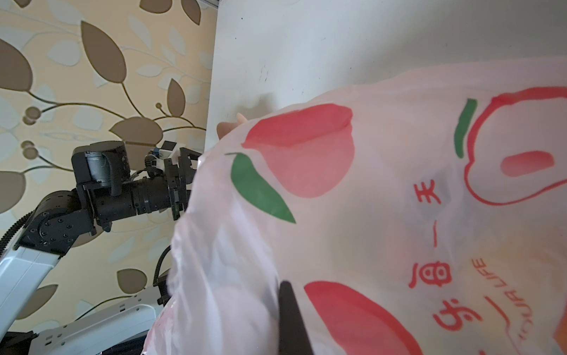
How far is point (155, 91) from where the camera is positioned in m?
0.725

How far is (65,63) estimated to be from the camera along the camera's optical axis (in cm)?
57.6

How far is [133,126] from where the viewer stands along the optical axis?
2.311ft

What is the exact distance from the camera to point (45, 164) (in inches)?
23.23

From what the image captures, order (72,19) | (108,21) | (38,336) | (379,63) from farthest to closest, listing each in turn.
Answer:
1. (108,21)
2. (72,19)
3. (38,336)
4. (379,63)

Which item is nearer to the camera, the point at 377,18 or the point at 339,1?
the point at 377,18

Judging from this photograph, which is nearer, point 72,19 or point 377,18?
point 377,18

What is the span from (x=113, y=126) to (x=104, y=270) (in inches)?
16.52

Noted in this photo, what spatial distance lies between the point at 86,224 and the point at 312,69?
43.2 centimetres

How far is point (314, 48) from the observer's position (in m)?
0.378

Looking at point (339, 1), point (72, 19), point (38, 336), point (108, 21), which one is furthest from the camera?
point (108, 21)

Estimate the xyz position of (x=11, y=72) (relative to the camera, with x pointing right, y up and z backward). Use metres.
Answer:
(-0.649, 0.234, -0.519)

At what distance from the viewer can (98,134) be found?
651mm

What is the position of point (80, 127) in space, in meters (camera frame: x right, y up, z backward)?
(-0.566, 0.130, -0.621)

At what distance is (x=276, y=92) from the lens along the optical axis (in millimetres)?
451

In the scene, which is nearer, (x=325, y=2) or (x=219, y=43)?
(x=325, y=2)

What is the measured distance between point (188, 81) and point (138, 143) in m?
0.255

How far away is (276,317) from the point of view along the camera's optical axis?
0.284ft

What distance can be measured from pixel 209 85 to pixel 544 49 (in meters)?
0.827

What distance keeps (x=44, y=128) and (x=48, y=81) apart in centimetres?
11.1

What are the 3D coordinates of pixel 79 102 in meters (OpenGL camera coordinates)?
(-0.560, 0.191, -0.608)

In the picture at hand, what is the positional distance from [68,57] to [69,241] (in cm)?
50.3

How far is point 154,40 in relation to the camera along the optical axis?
2.284 ft
